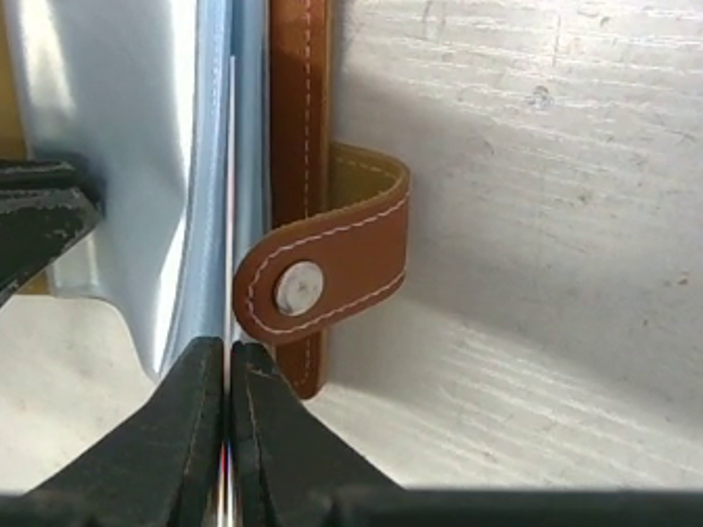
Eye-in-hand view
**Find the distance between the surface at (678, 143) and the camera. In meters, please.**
Maybe 0.126 m.

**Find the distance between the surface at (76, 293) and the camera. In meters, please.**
Maybe 0.214 m.

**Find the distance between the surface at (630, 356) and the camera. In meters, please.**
Maybe 0.146 m.

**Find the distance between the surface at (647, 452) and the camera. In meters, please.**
Maybe 0.153 m.

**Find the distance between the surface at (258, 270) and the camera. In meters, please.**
Maybe 0.128 m.

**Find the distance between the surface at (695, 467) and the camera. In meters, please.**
Maybe 0.150 m.

